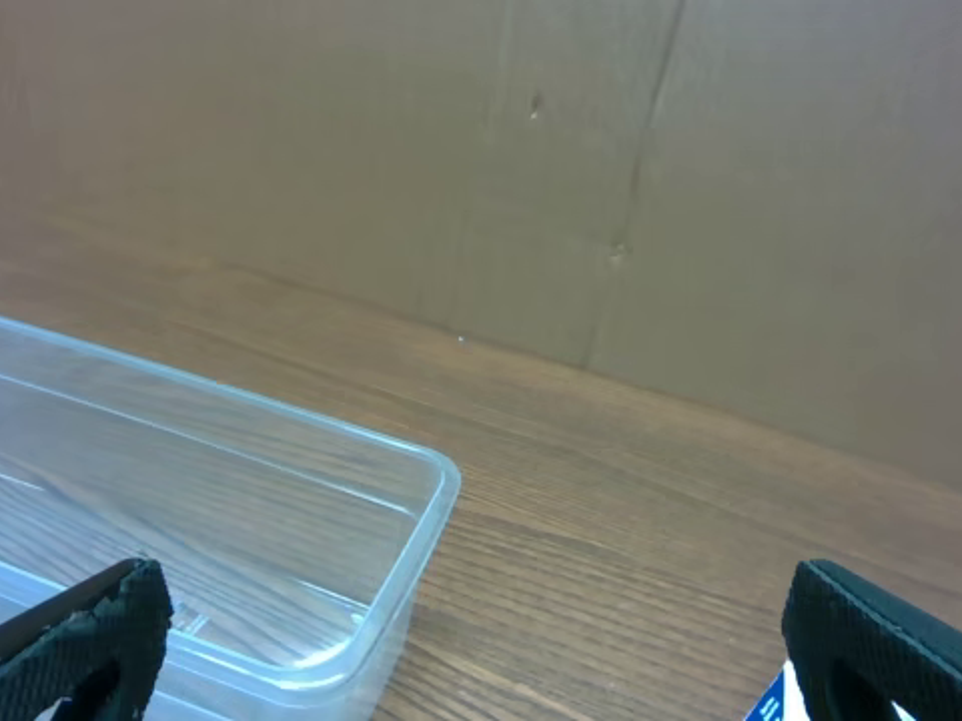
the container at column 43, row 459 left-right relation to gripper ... Left.
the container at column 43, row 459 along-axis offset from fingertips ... 23.6 cm.
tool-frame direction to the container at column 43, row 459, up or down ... Down.
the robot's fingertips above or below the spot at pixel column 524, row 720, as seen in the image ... Above.
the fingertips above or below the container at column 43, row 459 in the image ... Below.
